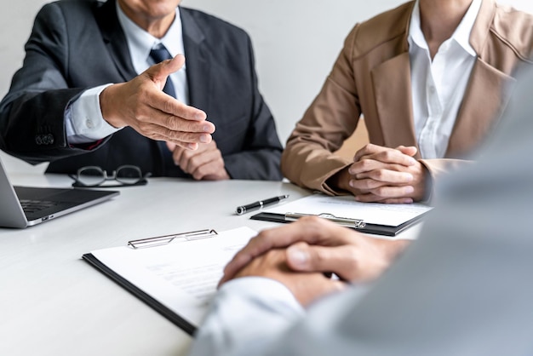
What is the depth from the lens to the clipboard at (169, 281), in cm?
83.9
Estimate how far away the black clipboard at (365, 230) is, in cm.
105.5
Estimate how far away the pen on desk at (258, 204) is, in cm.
125.1
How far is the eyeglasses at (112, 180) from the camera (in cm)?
172.8
